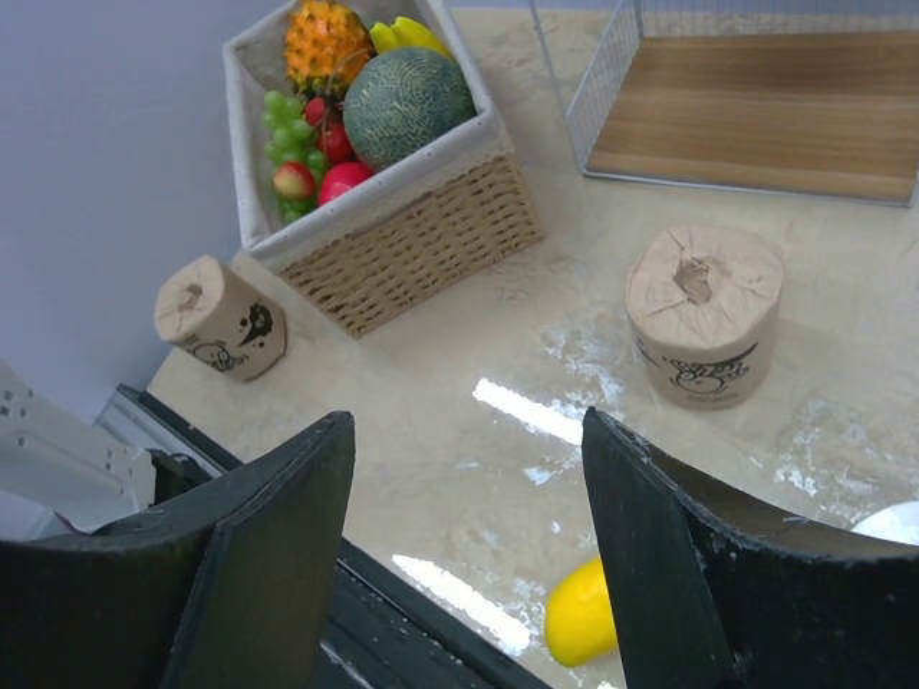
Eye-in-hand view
What horizontal direction, left or right, takes the tan paper towel roll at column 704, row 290 to the fruit basket at column 445, row 211 in this picture? Answer: left
Is it true that advancing the gripper 9 centimeters would make its fingertips undershoot the tan paper towel roll? Answer: yes
Quick check: if the gripper pushes 73 centimeters straight ahead, do the fingertips stop short of the fruit basket at column 445, row 211? Answer: no
